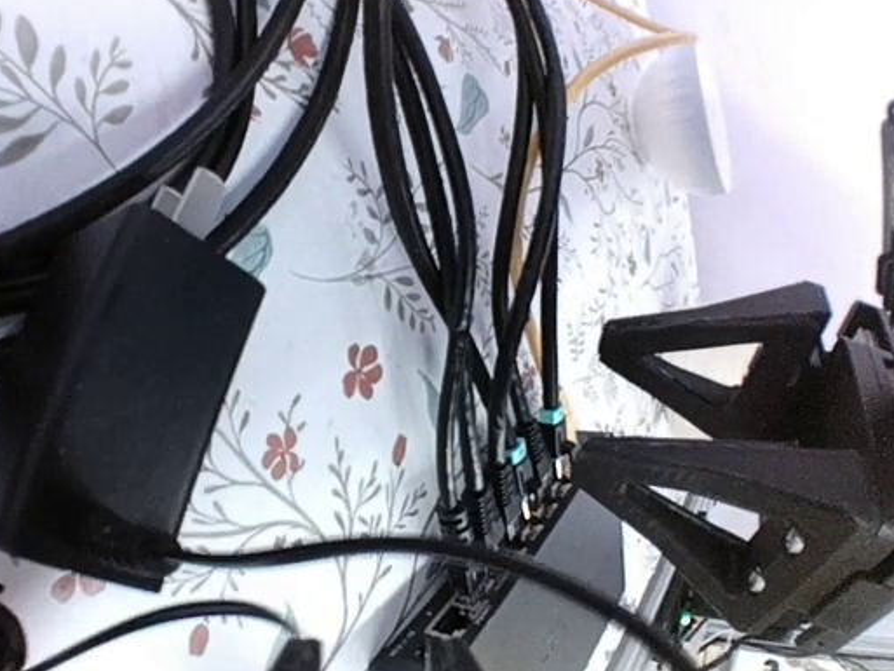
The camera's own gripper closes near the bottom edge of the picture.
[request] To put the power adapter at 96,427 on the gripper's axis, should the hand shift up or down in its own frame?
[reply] Move the gripper up.
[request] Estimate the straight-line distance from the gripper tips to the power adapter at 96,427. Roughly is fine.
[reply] Around 6 cm, I'd say.
